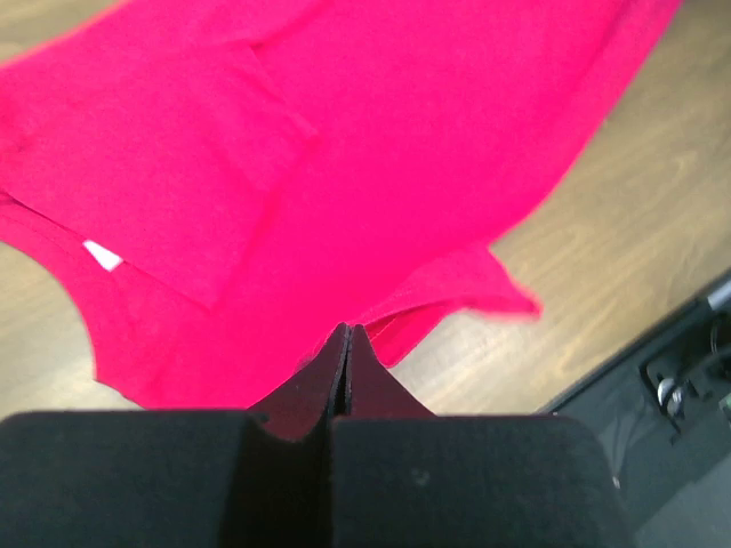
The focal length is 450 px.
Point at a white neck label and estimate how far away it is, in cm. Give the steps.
Location: (99, 254)
Edge pixels: (89, 240), (116, 266)
Size in pixels = √((116 - 89)² + (266 - 240)²) = 37 px
True size ≈ 2.7 cm
Distance from the camera = focal length · true size / size in pixels = 450 · 2.7 / 37 = 32.8 cm
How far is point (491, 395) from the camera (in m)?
0.373
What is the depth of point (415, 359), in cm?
36.5
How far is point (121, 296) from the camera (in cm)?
31.9
